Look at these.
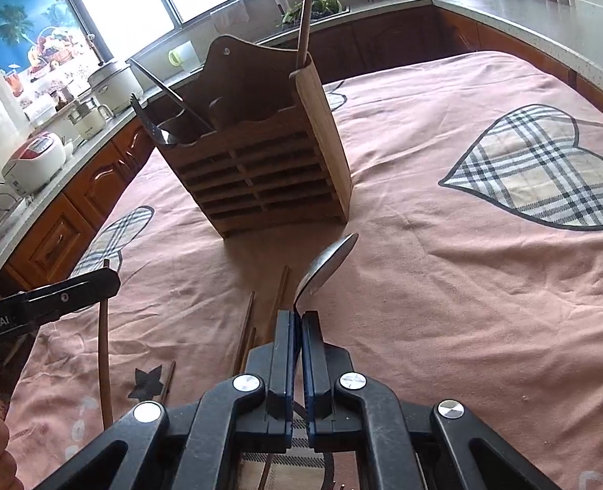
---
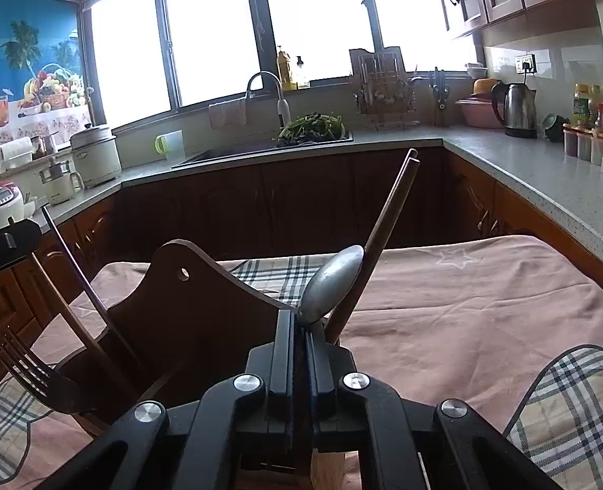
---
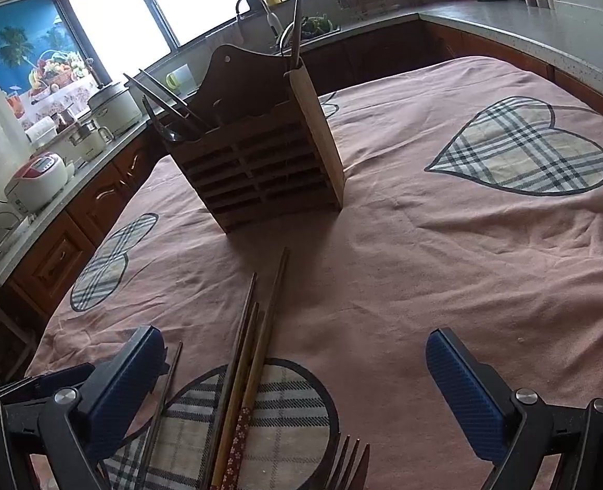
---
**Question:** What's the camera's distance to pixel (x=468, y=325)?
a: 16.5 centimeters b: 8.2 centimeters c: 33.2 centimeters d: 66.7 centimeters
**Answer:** a

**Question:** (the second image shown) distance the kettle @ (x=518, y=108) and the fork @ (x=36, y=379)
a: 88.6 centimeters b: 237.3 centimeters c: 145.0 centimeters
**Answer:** c

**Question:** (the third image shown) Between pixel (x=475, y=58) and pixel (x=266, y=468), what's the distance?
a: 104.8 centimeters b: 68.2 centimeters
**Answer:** b

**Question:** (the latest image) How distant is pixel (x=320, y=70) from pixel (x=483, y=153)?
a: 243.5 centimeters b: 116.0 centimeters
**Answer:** b

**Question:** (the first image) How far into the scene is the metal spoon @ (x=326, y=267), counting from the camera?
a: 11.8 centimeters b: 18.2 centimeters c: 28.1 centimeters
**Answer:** a

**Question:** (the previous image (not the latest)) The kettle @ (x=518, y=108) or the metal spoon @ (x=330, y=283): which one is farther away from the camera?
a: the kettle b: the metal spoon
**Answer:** a

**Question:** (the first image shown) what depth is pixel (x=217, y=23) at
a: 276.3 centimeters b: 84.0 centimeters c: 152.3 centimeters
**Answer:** c

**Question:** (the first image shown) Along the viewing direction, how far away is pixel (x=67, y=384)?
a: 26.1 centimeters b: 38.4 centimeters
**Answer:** a

